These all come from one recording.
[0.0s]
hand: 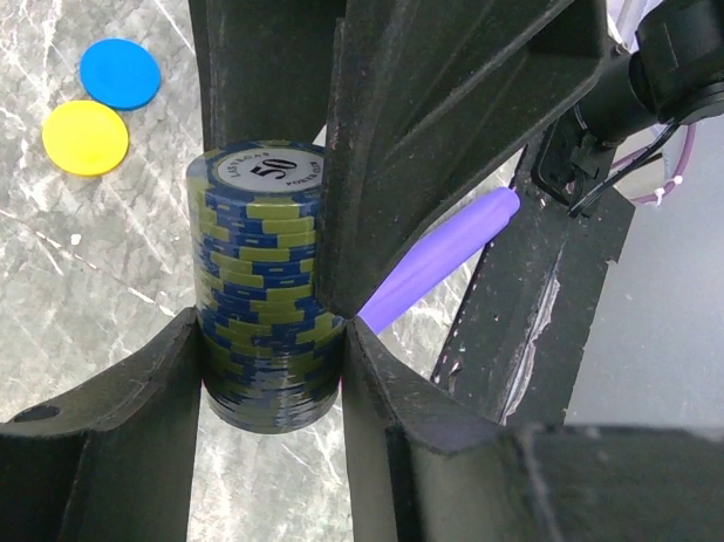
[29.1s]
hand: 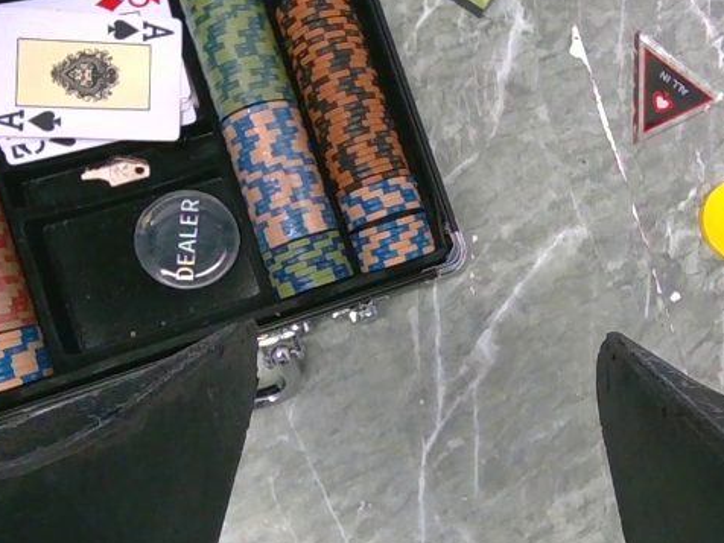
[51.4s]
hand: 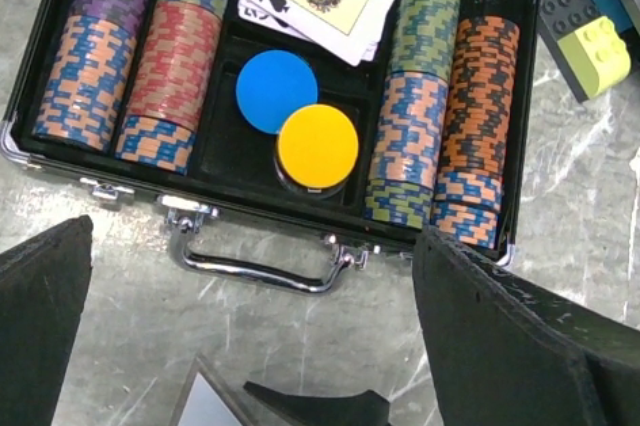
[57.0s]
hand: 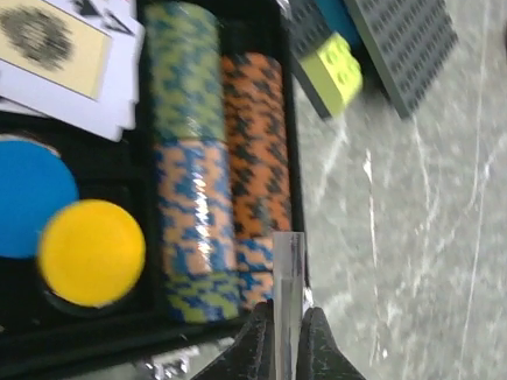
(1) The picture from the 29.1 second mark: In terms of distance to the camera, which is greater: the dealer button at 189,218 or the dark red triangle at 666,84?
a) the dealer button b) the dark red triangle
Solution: b) the dark red triangle
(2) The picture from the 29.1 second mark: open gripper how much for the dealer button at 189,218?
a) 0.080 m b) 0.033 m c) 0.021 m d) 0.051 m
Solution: d) 0.051 m
